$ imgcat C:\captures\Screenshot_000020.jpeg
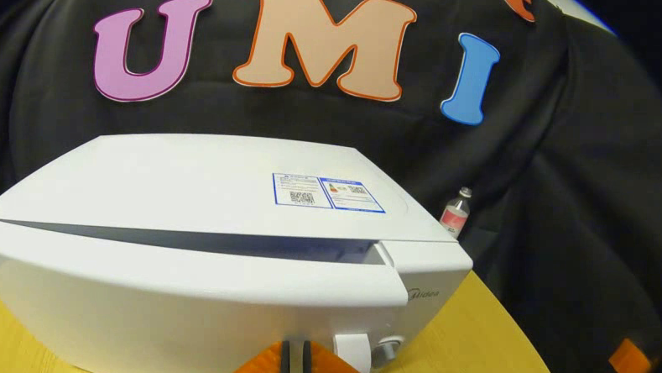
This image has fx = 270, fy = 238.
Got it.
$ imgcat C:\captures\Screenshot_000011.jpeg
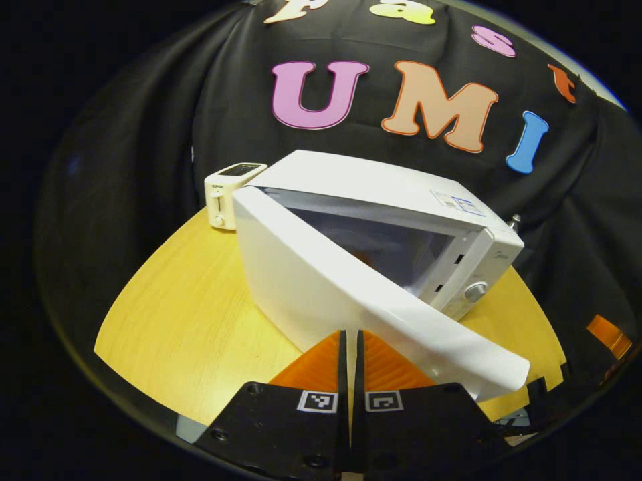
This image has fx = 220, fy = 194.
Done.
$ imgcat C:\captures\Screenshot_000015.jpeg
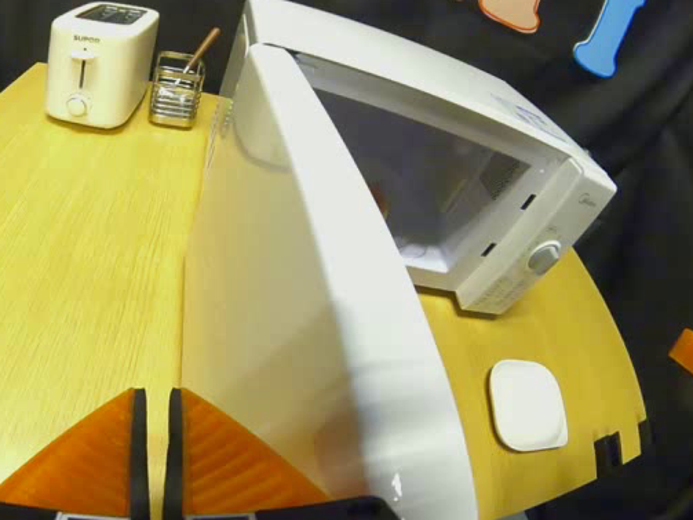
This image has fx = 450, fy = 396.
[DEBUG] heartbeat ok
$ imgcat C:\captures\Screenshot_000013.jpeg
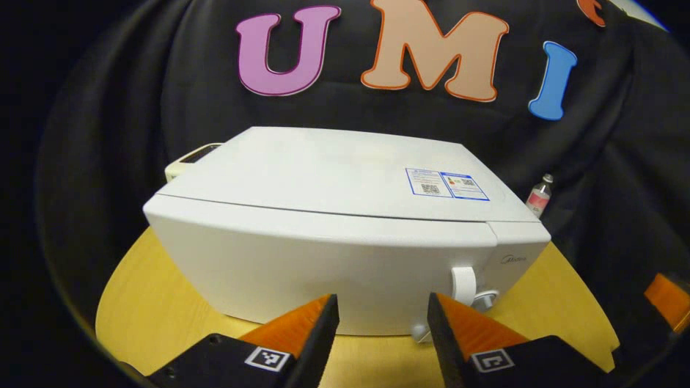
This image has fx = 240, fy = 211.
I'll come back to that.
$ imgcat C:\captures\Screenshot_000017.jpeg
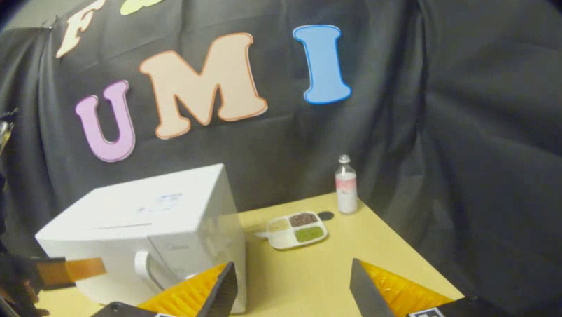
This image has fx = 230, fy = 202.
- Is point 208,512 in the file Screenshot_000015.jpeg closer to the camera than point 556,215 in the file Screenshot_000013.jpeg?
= yes
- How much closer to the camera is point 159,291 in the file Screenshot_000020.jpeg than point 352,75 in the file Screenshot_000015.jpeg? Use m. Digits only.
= 0.221
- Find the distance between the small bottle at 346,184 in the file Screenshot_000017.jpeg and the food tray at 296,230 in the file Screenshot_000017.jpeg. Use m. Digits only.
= 0.191
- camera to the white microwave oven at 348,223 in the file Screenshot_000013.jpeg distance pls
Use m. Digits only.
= 0.181
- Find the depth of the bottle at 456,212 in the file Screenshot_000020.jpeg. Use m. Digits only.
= 0.549
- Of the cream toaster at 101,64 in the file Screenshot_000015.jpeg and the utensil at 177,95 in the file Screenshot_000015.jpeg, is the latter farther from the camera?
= yes
